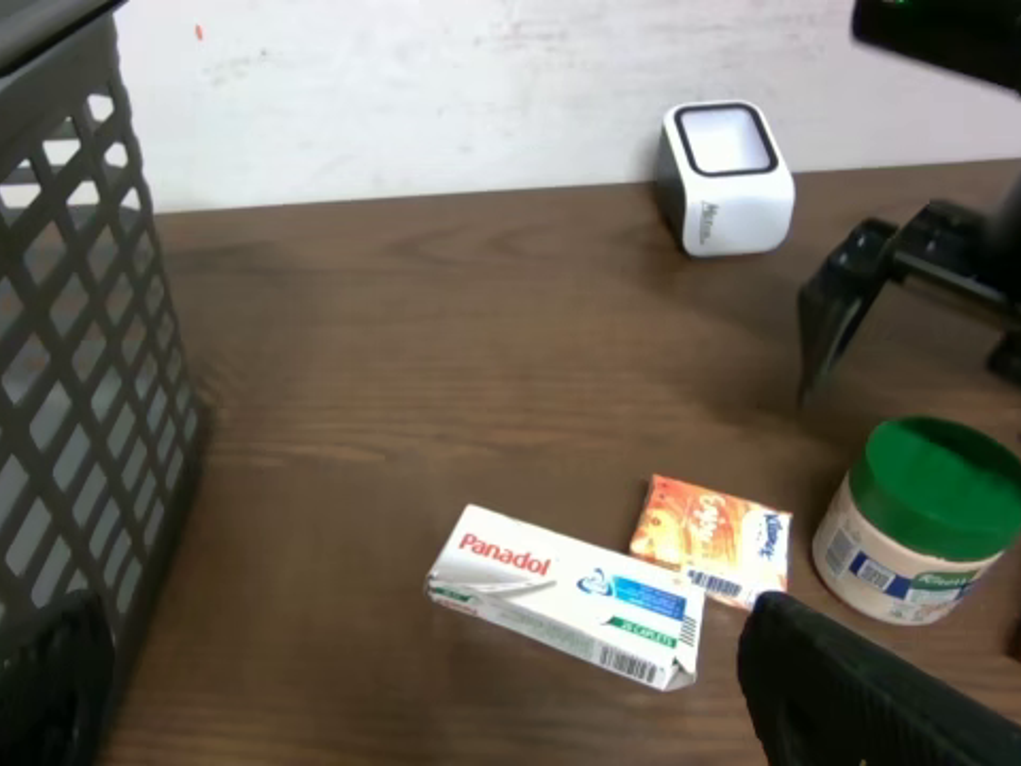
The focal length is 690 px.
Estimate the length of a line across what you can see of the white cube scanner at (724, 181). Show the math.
Real span ≈ 12.9 cm
Edge pixels: (719, 103), (730, 254)
Span in pixels = √((730 - 719)² + (254 - 103)²) = 151 px
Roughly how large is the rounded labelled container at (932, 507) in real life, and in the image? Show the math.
Real span ≈ 10.0 cm
Edge pixels: (866, 614), (977, 433)
Span in pixels = √((977 - 866)² + (614 - 433)²) = 212 px
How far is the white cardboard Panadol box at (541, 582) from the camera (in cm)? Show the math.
Real span ≈ 12.5 cm
Edge pixels: (447, 545), (696, 643)
Span in pixels = √((696 - 447)² + (643 - 545)²) = 268 px
Distance from the camera = focal length × real span / span in pixels = 690 × 12.5 / 268 = 32.2 cm
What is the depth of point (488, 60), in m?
0.596
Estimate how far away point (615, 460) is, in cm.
42.2
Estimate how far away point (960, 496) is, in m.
0.295
